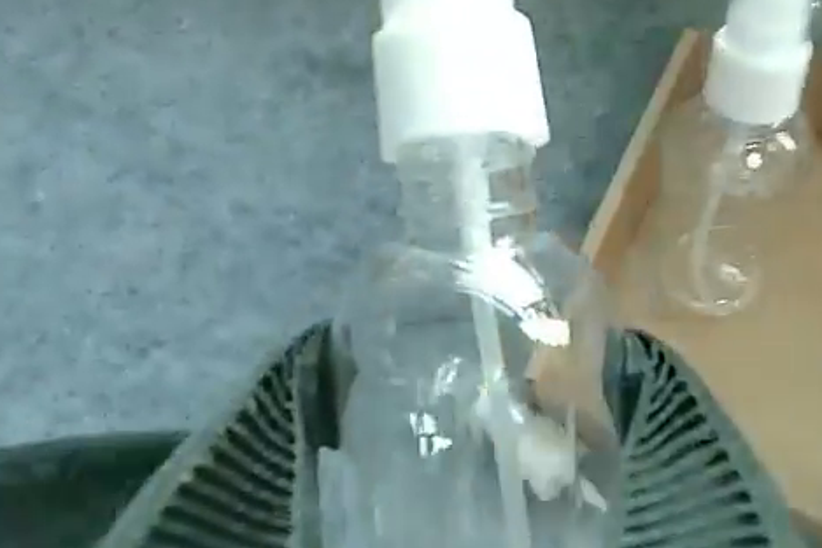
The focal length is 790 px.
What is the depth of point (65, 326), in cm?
32.1
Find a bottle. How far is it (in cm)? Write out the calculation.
Pixel: (735, 146)
Endpoints: (685, 103), (811, 154)
Apparent size = √((811 - 685)² + (154 - 103)²) = 136 px
Real size ≈ 3.7 cm
Depth = focal length × real size / apparent size = 790 × 3.7 / 136 = 21.5 cm
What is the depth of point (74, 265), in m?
0.335
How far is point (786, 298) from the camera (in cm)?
28.3
